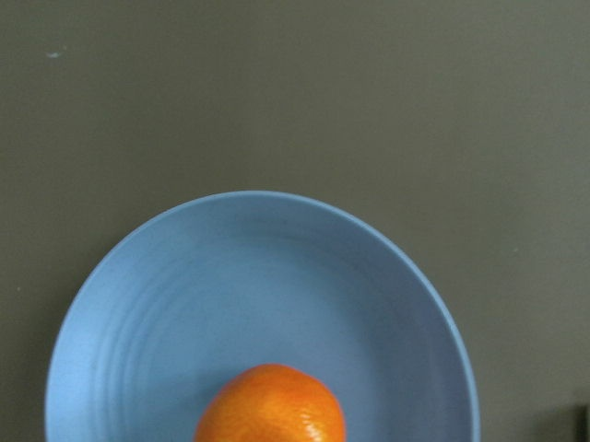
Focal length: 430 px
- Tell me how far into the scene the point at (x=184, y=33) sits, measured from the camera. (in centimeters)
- Its depth is about 26.7 centimeters.
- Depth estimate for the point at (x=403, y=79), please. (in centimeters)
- Estimated at 24.0 centimeters.
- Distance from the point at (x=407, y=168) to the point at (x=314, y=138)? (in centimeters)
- About 5.5 centimeters, straight-line.
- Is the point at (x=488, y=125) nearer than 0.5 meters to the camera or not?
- yep
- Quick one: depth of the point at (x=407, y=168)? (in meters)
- It's 0.236 meters away.
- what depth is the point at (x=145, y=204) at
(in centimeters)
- Roughly 26.3 centimeters from the viewpoint.
